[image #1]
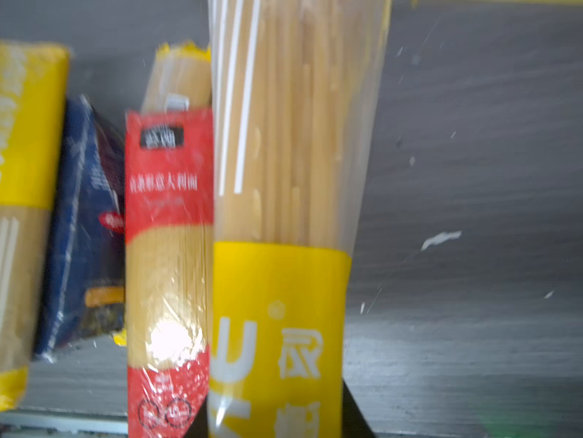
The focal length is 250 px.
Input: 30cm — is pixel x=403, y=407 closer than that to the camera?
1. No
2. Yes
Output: 2
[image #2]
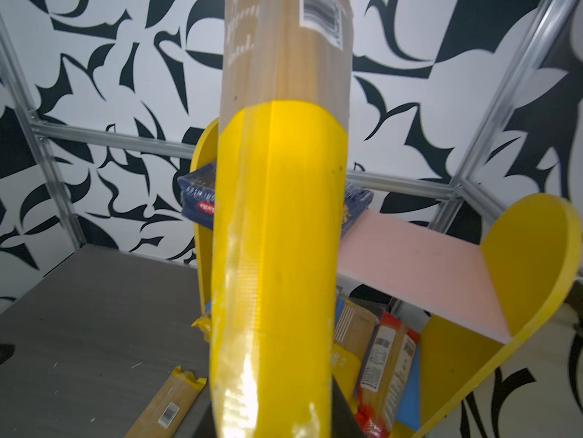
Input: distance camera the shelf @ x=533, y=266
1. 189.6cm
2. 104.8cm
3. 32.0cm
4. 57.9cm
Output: 3
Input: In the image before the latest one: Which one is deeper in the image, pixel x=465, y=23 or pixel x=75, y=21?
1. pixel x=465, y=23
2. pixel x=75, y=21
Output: 2
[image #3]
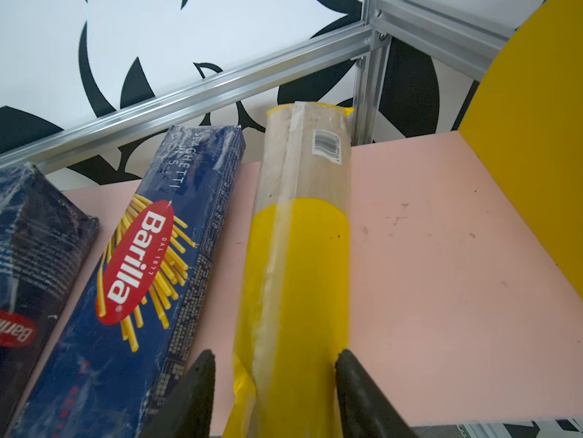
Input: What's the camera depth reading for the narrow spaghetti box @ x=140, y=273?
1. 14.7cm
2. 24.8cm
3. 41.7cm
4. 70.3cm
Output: 1
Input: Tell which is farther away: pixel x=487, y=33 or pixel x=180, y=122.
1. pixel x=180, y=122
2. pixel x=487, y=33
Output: 1
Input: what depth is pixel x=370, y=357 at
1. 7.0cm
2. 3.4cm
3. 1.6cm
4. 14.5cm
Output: 4
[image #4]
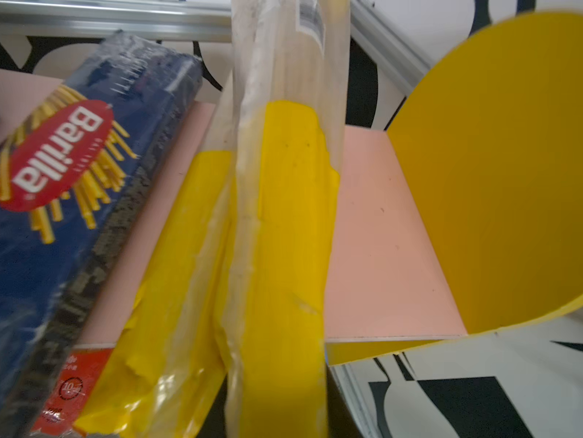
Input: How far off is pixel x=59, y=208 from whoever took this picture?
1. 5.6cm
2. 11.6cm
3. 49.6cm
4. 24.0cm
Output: 2
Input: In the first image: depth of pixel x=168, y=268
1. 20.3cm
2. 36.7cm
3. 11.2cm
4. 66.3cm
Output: 1
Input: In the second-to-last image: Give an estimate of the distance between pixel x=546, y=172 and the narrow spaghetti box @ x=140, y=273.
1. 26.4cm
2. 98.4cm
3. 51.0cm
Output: 1
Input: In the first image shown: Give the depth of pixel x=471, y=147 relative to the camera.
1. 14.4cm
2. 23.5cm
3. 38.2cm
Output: 2
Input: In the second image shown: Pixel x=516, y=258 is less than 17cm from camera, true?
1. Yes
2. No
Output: 2
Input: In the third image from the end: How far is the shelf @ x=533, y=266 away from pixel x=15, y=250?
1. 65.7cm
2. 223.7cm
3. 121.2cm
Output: 3
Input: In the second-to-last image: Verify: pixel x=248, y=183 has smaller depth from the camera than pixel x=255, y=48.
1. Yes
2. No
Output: 1
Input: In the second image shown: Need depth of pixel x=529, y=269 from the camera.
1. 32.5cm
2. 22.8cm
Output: 1
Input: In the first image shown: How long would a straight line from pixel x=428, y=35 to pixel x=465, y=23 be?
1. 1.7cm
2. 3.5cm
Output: 2
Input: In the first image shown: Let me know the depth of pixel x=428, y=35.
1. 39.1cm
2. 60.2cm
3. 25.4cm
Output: 3
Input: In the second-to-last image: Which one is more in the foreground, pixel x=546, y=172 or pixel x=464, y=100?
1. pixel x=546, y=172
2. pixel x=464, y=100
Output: 1
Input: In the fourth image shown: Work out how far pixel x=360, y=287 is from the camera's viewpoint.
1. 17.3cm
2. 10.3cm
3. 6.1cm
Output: 1
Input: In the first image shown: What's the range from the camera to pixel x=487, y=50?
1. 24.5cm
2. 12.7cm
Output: 1
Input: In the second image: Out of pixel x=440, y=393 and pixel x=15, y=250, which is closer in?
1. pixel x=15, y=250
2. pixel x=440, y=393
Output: 2
